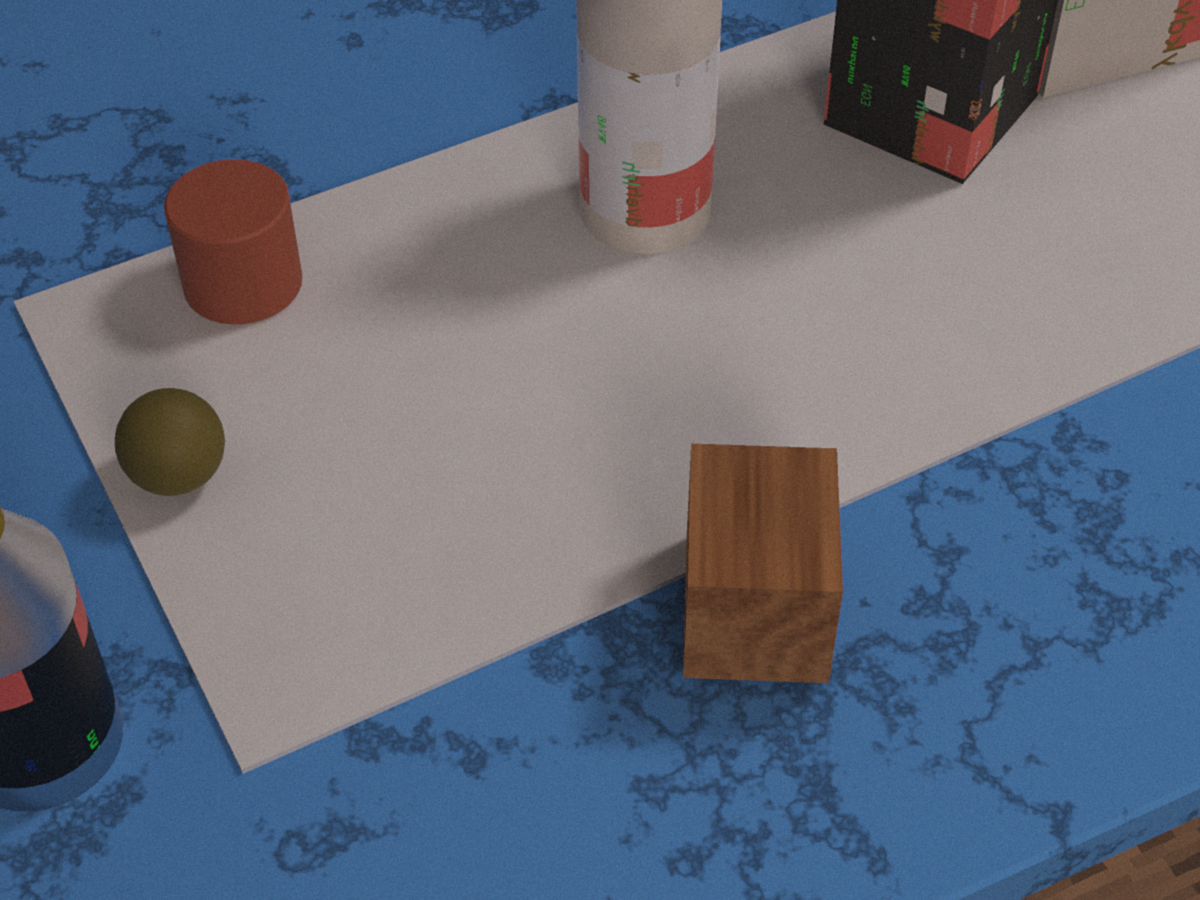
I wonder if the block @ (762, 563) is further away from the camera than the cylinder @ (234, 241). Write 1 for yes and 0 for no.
0
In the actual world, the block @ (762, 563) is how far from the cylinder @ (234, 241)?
25.2 centimetres.
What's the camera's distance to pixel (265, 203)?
76.1 centimetres.
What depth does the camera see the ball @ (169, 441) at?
69.8 centimetres.
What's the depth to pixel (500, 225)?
82.0 centimetres.
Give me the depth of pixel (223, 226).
75.3 centimetres.
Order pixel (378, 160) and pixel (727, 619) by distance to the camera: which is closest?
Pixel (727, 619).
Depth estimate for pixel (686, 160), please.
77.6 centimetres.
